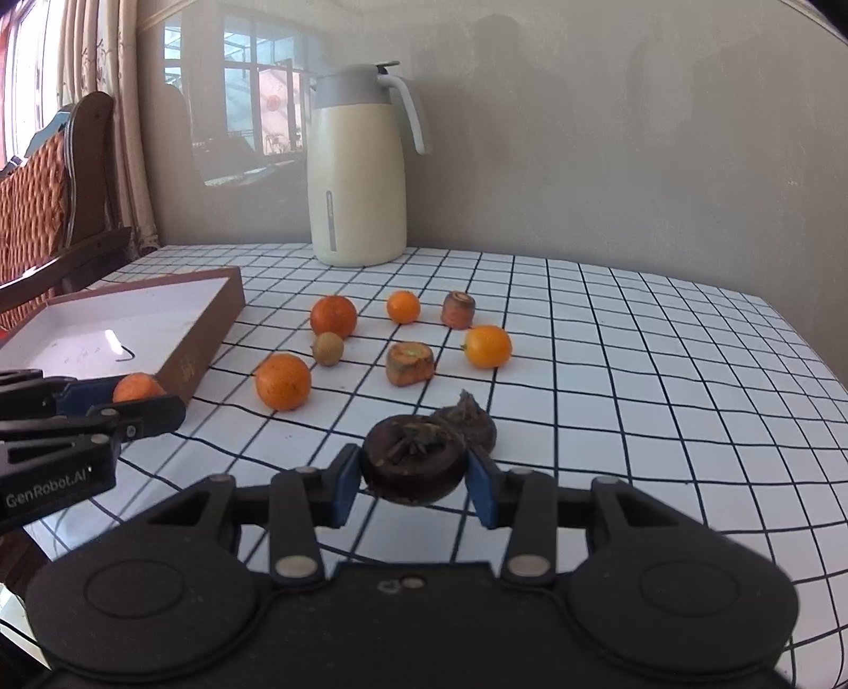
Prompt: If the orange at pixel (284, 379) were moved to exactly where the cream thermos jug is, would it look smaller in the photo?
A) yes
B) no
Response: A) yes

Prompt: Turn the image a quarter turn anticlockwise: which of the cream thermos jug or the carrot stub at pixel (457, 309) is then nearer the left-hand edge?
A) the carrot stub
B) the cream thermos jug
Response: B) the cream thermos jug

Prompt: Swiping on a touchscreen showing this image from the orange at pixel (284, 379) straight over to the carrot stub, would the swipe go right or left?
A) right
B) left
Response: A) right

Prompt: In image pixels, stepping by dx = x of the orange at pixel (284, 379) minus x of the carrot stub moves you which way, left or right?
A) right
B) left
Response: B) left

